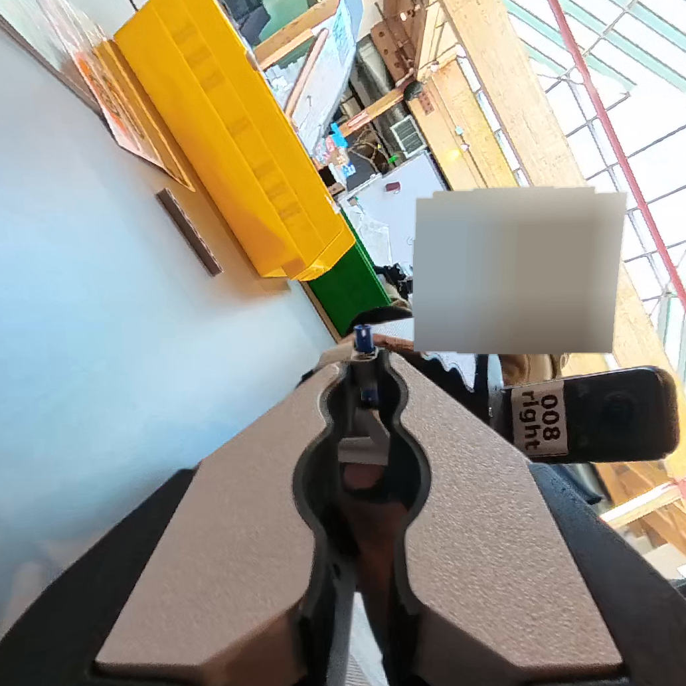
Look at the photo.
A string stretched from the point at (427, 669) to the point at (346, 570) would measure 23.7 cm.
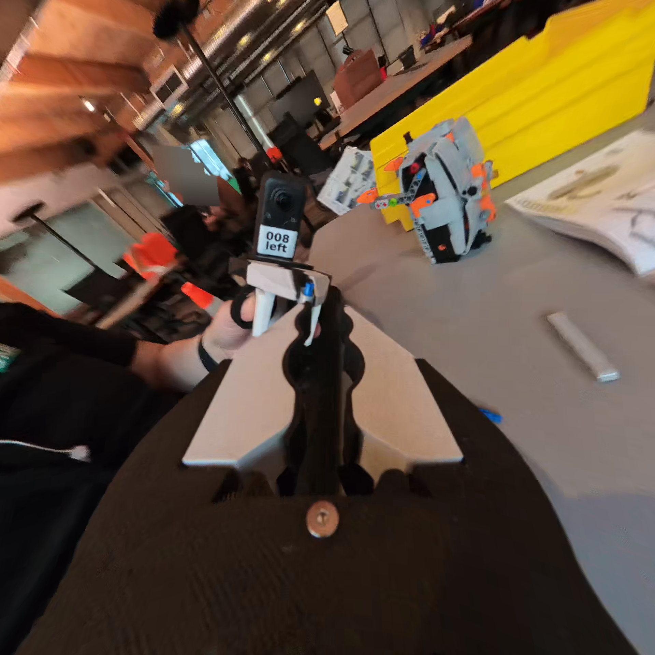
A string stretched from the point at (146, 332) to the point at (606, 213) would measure 284.4 cm.
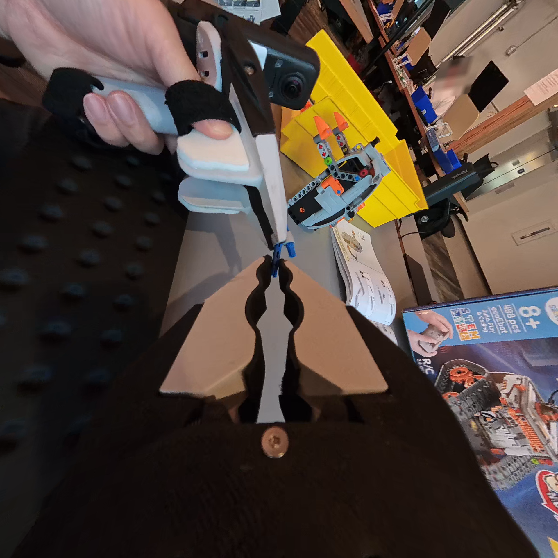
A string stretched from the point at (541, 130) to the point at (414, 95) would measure 443.7 cm.
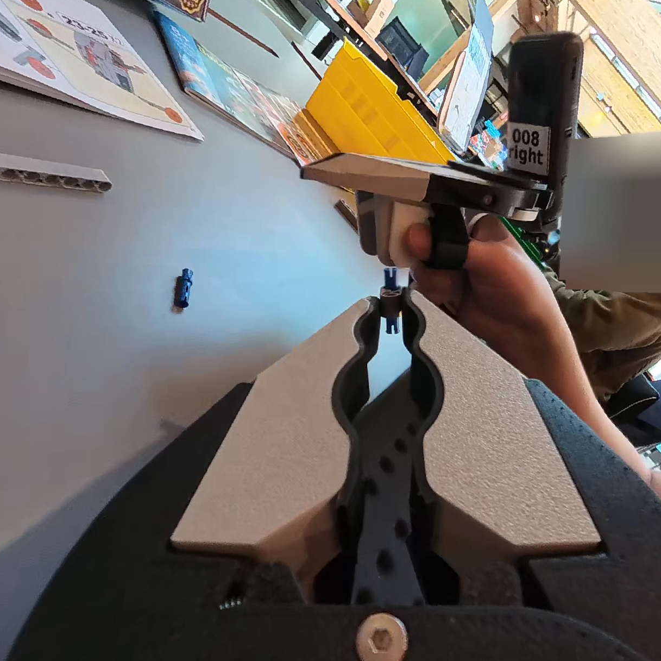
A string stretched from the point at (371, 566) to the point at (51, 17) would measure 36.7 cm.
